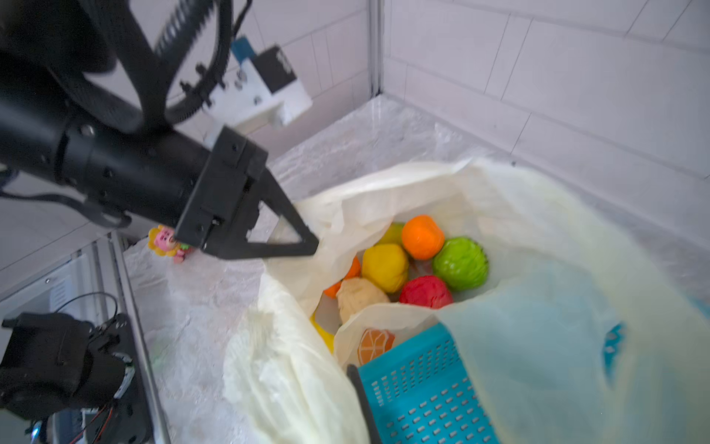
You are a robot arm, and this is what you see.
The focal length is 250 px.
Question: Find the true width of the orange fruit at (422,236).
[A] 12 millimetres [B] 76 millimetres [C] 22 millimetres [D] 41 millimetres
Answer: [D]

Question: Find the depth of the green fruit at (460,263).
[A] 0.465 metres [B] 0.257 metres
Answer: [B]

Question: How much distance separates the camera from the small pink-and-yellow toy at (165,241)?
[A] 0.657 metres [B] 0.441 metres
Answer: [B]

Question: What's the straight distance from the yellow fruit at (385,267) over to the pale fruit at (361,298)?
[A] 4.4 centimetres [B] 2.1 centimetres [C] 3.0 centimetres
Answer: [A]

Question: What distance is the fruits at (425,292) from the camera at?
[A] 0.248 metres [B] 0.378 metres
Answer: [A]

